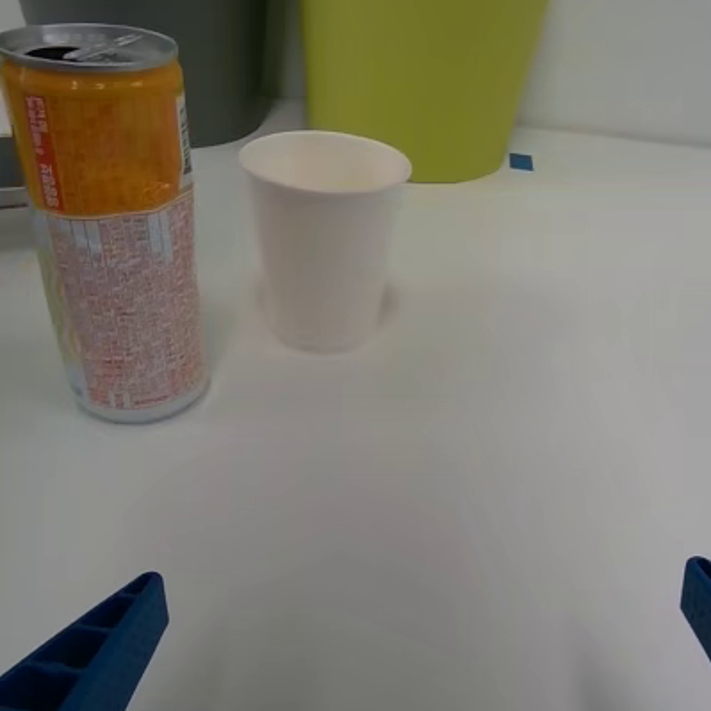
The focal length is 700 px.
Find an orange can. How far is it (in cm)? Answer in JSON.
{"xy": [109, 220], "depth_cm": 21.9}
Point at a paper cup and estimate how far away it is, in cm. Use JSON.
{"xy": [326, 239], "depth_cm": 28.0}
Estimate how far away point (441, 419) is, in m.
0.30
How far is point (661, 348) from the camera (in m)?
0.36
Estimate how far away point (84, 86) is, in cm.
19.5
